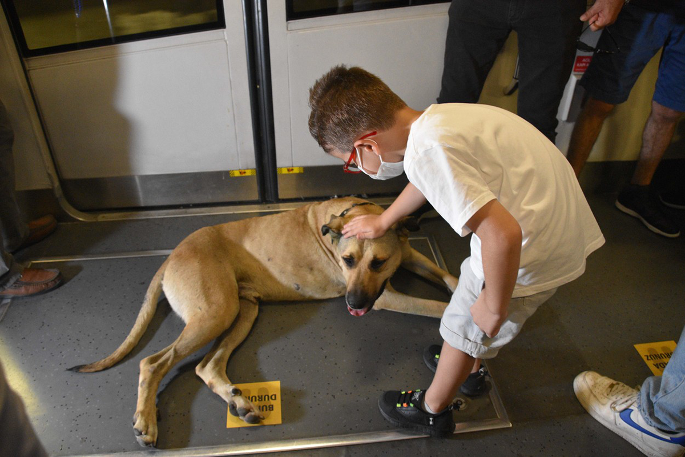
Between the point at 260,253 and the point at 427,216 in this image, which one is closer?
the point at 260,253

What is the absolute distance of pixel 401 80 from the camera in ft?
10.6

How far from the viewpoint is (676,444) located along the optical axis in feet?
6.22

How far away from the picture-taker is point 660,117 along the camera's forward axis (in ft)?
10.6

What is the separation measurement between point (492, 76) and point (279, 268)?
210 centimetres

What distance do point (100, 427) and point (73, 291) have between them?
1.11 m

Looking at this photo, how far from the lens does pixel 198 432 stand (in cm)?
208

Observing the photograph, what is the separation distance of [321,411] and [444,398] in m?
0.62

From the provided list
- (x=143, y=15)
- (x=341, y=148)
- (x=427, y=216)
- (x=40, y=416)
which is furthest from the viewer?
(x=427, y=216)

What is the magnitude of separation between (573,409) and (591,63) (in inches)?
92.1

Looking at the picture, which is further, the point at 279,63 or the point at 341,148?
the point at 279,63

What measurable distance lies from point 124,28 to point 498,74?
2.64m

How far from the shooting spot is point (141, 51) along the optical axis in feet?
9.86

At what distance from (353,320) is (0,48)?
9.55ft

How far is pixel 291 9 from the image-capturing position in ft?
9.63

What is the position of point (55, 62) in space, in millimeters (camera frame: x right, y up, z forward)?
(-1969, 1136, 3029)

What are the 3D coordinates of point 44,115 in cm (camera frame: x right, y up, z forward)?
(-217, 83, 322)

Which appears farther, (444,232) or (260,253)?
(444,232)

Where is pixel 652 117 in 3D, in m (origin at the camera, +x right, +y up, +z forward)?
(2.31, 0.82, 3.29)

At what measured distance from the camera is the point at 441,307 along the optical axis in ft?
8.43

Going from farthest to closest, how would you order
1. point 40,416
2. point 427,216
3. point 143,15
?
point 427,216 → point 143,15 → point 40,416

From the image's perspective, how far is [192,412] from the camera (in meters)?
2.16

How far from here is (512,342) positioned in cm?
250
